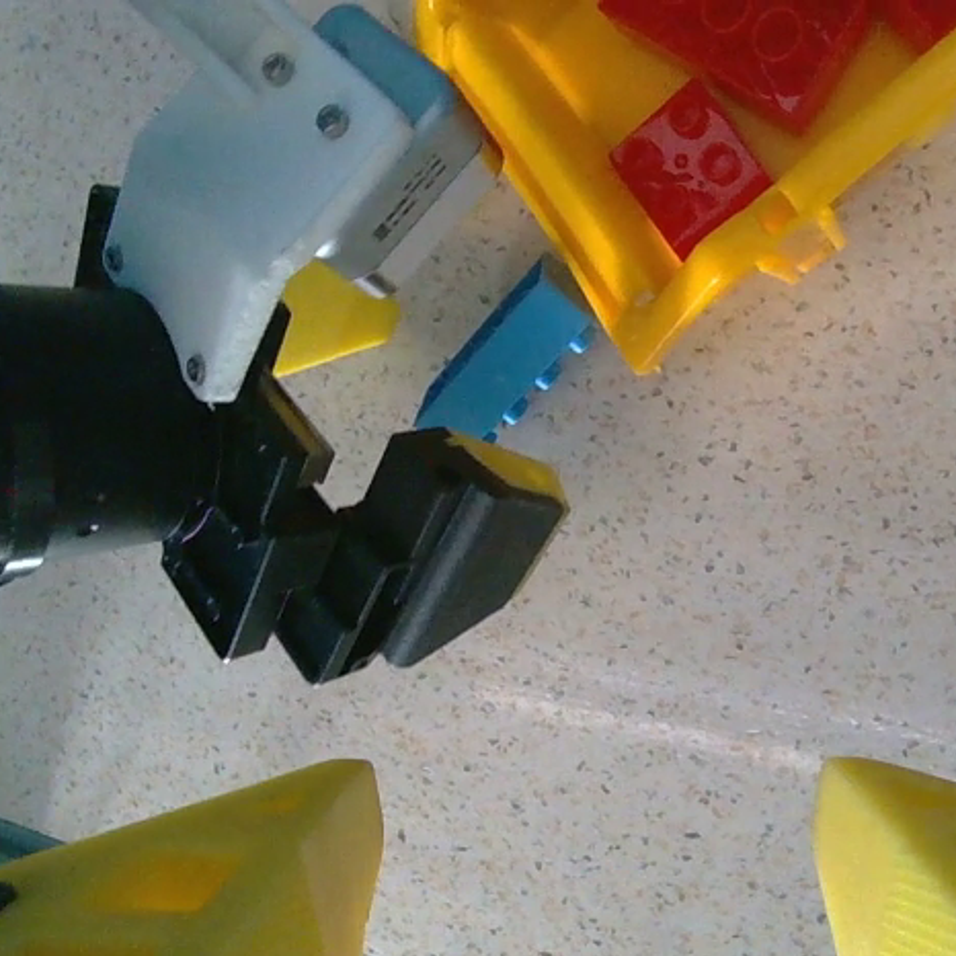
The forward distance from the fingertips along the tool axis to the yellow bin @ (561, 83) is 209mm.
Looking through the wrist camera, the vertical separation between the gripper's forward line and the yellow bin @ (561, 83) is 79mm up.
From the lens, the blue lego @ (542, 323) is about 233mm away.
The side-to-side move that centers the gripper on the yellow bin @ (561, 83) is 9mm to the left.
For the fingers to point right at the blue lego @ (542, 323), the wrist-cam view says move up.
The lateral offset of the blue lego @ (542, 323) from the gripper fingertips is 14mm to the left.
